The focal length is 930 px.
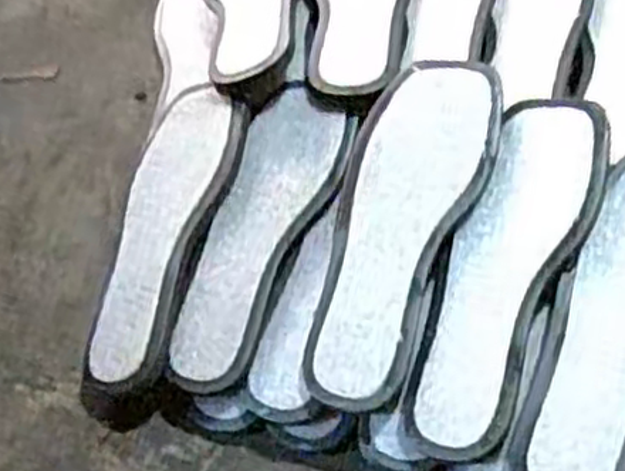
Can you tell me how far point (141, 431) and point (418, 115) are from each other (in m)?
0.275

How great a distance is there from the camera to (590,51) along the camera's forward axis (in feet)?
2.231

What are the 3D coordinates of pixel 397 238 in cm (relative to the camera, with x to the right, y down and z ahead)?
(5.3, 0.2, 58.3)

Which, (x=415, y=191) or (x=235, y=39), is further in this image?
(x=235, y=39)

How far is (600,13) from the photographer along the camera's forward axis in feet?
2.315

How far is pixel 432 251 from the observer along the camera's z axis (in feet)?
1.897

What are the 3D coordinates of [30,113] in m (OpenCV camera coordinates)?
(-0.231, -0.100, 0.765)

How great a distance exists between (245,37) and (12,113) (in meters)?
0.220

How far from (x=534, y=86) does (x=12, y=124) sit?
414 mm

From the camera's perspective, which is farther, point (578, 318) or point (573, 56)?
point (573, 56)

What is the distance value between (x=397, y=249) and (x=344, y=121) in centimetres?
10.9

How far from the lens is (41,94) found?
77.6 centimetres

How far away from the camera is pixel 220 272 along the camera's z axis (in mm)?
613

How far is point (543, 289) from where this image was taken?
563mm

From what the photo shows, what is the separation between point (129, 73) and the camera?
782mm

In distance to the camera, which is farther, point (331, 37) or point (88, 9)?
point (88, 9)

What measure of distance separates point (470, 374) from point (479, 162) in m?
0.135

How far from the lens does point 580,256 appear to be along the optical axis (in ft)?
1.871

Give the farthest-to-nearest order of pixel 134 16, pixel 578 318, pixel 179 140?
pixel 134 16, pixel 179 140, pixel 578 318

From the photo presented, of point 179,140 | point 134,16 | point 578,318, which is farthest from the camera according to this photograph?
point 134,16

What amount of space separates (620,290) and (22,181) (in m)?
0.454

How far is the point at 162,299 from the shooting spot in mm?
608

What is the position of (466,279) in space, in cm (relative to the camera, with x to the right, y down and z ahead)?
(9.6, 2.7, 58.1)
